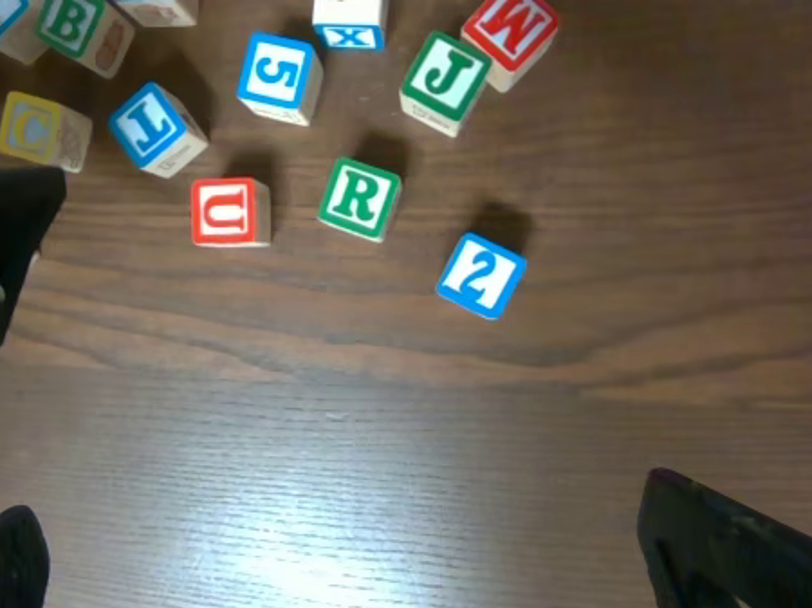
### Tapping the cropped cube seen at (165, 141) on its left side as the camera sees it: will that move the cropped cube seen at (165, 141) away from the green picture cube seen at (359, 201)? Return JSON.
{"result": "no"}

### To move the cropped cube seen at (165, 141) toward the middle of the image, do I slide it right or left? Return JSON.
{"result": "right"}

